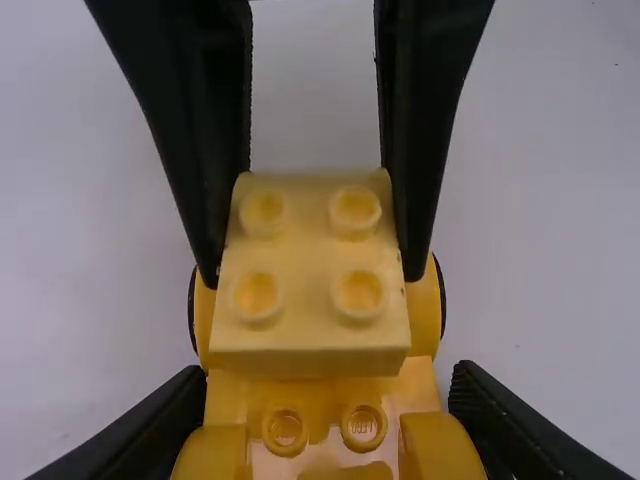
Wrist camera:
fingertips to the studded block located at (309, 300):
0.03m
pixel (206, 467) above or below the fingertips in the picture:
below
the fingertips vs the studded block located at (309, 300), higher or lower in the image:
lower
